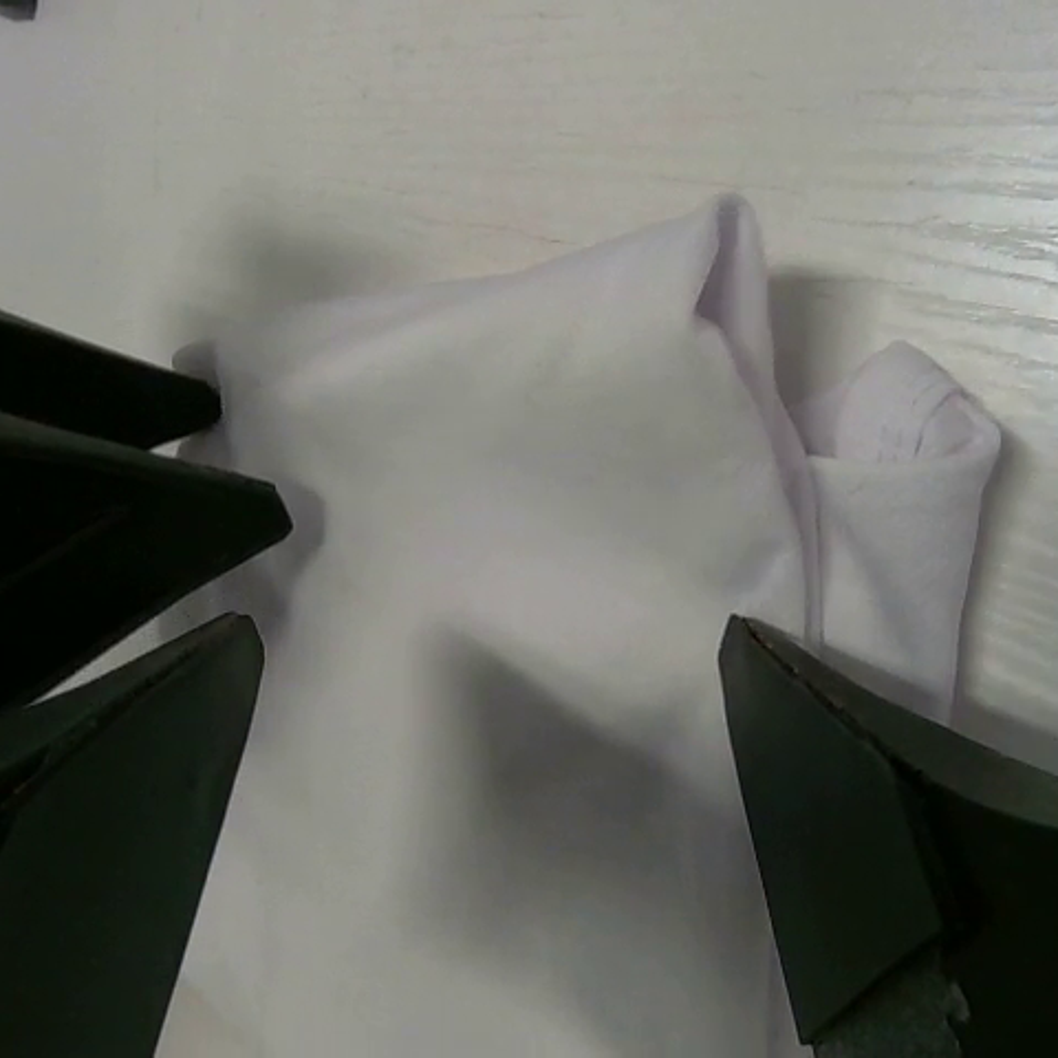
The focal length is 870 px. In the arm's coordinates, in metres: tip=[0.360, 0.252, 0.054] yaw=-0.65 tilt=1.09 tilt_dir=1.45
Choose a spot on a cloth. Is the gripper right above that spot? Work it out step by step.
Cloth: at (541, 472)
Where the gripper would land: (611, 623)
Error right in the image ≈ -0.014 m
Error up in the image ≈ 0.030 m
Image right, in the arm's axes = (cos(yaw), sin(yaw)) = (cos(-0.65), sin(-0.65)) = (0.796, -0.605)
Image up, in the arm's axes = (-sin(yaw), cos(yaw)) = (0.605, 0.796)
Move = error right × image right + error up × image up = -0.014 × (0.796, -0.605) + 0.030 × (0.605, 0.796) = (0.007, 0.032) m
Goal = tip + move = (0.360, 0.252) + (0.007, 0.032) = (0.367, 0.284) m
Distance to move = √(0.007² + 0.032²) = 0.033 m
Lined up (within 0.02 m)? 0.033 ≥ 0.02, so no
